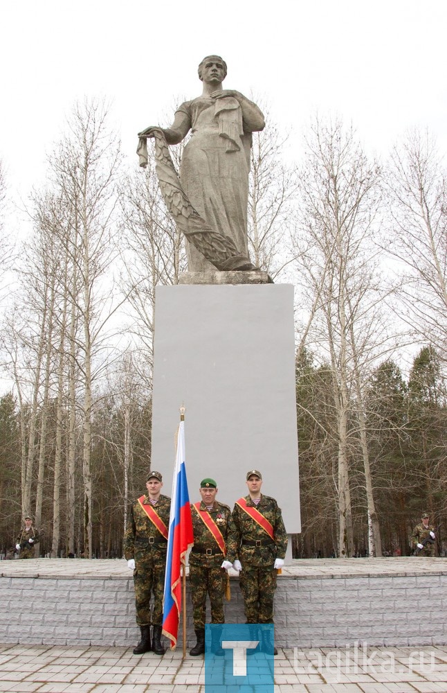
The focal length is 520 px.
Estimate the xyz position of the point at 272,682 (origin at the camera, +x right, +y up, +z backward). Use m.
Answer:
(0.30, -2.07, -3.18)

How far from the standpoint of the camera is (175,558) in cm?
377

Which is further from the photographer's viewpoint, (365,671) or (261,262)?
(261,262)

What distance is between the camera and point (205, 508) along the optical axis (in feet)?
13.6

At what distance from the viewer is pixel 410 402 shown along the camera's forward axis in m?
17.3

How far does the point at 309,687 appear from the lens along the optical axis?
3.09 m

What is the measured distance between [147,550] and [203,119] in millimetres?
5018

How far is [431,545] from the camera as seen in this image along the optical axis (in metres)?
10.9

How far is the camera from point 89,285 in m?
14.4

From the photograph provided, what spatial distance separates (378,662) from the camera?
3672 millimetres

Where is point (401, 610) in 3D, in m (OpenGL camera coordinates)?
(1.43, -2.12, -4.14)

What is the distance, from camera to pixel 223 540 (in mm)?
4027

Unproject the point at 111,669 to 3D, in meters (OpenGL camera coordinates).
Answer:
(-0.76, -2.17, -3.47)

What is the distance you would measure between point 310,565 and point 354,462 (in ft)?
45.2

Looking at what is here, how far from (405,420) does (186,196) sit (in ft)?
56.2

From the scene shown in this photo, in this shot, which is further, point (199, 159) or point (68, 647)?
point (199, 159)

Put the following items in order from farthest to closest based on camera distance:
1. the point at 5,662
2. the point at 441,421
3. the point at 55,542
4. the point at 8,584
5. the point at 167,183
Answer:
the point at 441,421
the point at 55,542
the point at 167,183
the point at 8,584
the point at 5,662

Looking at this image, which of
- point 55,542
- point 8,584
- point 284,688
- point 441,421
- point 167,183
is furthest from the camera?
point 441,421

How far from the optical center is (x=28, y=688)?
3.08m

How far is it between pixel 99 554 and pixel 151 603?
29.2 metres

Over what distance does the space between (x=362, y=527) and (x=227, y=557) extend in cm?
2303

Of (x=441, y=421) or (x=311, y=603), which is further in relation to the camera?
(x=441, y=421)

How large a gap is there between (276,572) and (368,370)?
1205 cm
